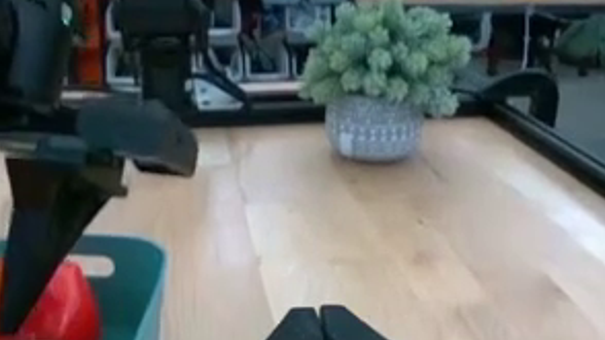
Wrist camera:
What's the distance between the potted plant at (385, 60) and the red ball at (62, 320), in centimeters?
36.6 cm.

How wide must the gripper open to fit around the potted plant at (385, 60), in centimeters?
13.8 cm.

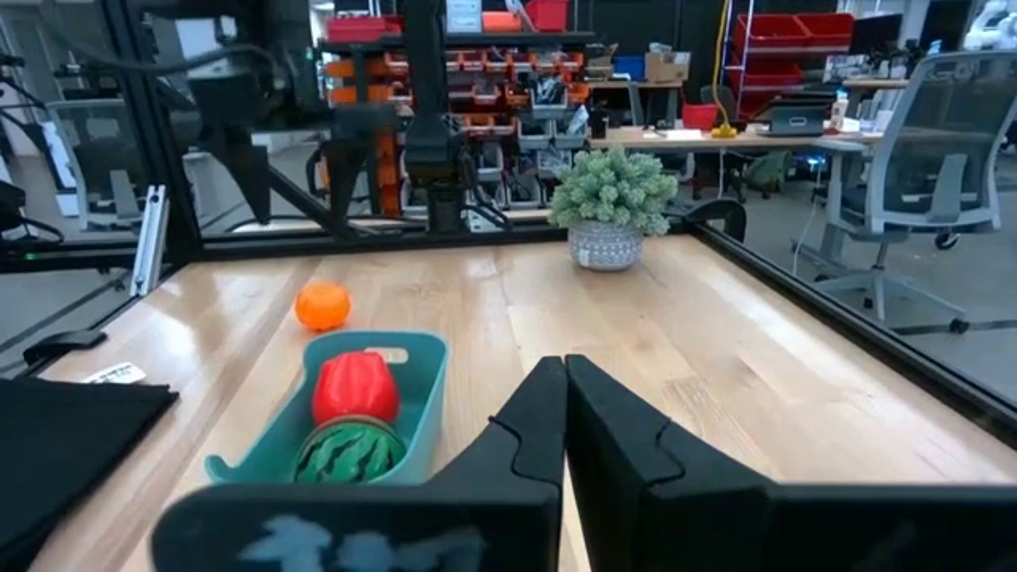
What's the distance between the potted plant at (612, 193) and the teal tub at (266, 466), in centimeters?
42.9 cm.

